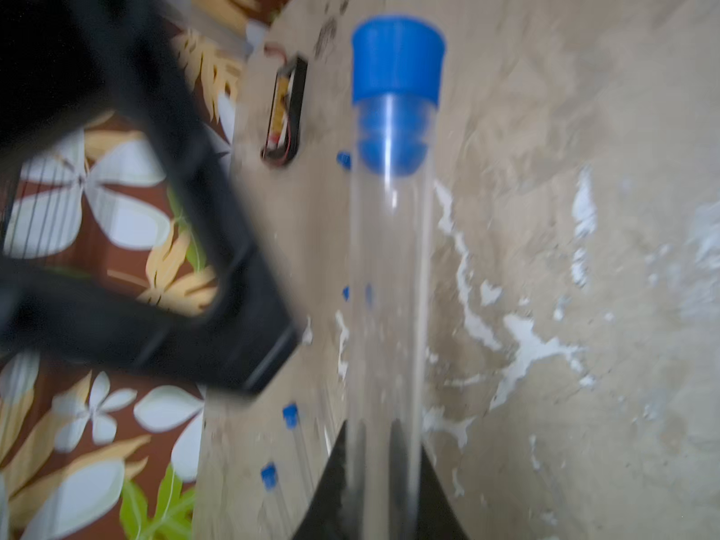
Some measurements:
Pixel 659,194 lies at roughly 151 millimetres from the camera.
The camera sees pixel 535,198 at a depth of 197 millimetres.
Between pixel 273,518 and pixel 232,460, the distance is 128 millimetres.
